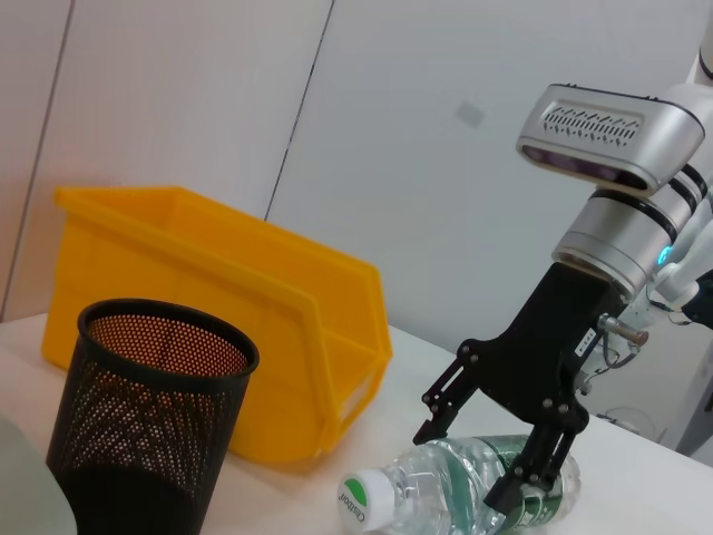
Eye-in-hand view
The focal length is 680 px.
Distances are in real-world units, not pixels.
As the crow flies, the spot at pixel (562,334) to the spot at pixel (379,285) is 16.5 cm.
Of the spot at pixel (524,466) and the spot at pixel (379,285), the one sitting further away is the spot at pixel (379,285).
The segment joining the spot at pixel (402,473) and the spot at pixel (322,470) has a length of 10.0 cm.
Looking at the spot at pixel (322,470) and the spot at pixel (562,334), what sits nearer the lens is the spot at pixel (562,334).
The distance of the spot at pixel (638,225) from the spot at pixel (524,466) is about 14.9 cm.
